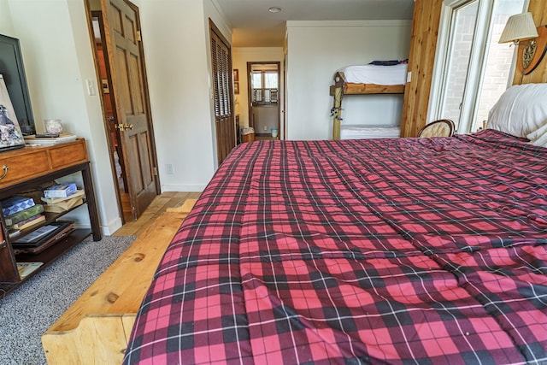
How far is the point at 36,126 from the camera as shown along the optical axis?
2.12 meters

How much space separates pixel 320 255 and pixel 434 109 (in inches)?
130

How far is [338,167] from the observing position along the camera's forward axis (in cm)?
152

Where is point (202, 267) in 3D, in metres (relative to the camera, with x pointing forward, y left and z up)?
(0.63, 0.16, -0.19)

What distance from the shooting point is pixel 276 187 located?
1.22m

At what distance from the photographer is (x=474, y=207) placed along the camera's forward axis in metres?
0.96

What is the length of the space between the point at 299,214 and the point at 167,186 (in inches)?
118

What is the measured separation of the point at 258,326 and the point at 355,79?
165 inches

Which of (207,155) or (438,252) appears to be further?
(207,155)

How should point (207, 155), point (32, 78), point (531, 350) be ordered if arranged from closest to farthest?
point (531, 350)
point (32, 78)
point (207, 155)

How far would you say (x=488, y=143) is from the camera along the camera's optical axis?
6.13 feet

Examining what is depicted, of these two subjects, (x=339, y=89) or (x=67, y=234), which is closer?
(x=67, y=234)

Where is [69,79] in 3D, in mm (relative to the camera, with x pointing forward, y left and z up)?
(2059, 1496, 759)

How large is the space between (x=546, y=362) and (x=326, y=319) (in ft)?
1.12

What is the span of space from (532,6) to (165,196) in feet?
12.2

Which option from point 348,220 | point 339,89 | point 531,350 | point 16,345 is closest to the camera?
point 531,350

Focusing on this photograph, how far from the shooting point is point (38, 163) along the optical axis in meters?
1.69

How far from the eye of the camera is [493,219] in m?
0.86

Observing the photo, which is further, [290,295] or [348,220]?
[348,220]

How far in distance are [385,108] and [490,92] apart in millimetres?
2532

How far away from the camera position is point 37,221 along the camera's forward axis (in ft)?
5.80

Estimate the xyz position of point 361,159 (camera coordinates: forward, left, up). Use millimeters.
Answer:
(1697, -535, 140)

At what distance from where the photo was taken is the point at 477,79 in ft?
8.66
